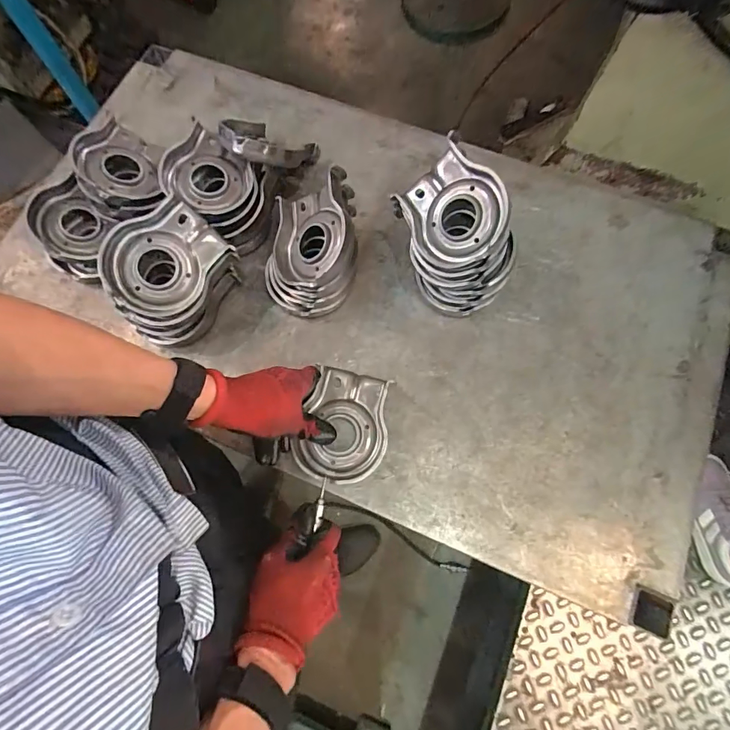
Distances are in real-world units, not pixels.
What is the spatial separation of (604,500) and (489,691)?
0.763 m

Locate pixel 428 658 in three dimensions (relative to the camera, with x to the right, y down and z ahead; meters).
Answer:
(0.157, 0.729, 1.050)

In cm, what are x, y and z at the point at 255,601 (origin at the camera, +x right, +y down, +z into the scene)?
(-9.8, 21.1, 37.7)

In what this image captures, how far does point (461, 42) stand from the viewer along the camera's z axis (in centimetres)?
159.3

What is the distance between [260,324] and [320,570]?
28.5 centimetres

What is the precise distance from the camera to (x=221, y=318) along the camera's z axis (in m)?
0.531

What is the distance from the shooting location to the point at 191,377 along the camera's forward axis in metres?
0.343

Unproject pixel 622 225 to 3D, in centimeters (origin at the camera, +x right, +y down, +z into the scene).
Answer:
(33.5, -18.1, 55.0)

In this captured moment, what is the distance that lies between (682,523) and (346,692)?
3.089ft

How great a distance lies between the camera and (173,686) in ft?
0.913

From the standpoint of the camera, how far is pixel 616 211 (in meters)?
0.555

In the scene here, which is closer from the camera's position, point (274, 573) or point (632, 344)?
point (274, 573)

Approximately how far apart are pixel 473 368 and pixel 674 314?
256 millimetres

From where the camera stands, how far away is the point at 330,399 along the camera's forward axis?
482 millimetres

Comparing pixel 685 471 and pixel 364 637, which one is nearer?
pixel 685 471

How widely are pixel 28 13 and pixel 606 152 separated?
1.238m

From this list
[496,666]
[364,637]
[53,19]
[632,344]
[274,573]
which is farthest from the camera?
[53,19]

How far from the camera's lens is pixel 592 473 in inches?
18.45

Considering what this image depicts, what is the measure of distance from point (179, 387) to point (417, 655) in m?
1.042

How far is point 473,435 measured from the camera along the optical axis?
47.8cm

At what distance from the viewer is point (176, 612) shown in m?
0.286

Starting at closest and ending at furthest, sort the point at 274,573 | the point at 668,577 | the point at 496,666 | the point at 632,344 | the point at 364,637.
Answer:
the point at 274,573 → the point at 668,577 → the point at 632,344 → the point at 496,666 → the point at 364,637

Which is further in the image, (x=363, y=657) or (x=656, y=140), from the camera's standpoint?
(x=363, y=657)
